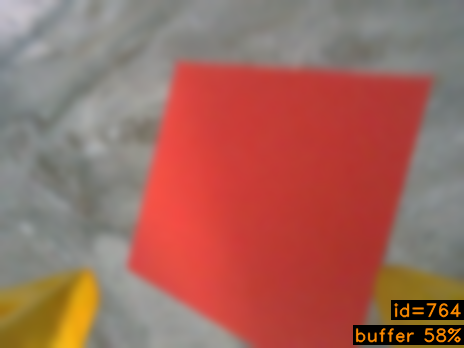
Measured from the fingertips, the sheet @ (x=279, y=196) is 0.111 metres away.
